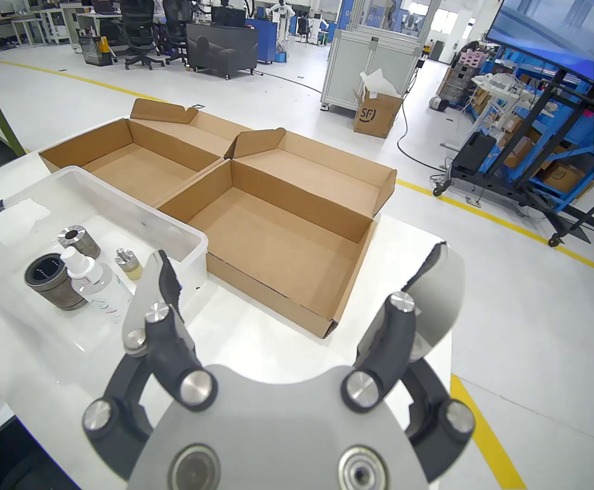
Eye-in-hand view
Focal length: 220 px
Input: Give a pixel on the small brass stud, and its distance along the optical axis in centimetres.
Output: [125, 264], 31.1 centimetres
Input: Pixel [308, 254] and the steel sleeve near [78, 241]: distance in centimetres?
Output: 36.0
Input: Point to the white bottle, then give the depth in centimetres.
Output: [90, 282], 22.8 centimetres
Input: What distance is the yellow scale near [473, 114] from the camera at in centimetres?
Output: not visible
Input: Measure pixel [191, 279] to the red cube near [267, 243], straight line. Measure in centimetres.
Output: no red cube visible
